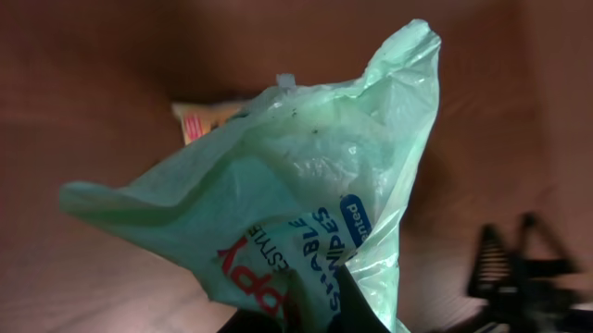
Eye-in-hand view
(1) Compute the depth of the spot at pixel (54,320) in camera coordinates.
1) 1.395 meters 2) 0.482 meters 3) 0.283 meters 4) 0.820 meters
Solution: 3
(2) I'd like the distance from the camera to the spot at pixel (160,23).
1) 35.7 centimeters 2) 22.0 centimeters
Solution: 1
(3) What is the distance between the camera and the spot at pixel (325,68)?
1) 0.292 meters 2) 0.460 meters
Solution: 2
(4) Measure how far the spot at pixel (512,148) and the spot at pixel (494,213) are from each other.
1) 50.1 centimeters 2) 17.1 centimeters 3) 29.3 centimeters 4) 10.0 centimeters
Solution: 2
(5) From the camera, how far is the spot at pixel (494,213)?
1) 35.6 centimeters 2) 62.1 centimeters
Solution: 2
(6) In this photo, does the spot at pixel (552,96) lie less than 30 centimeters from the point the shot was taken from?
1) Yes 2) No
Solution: 2
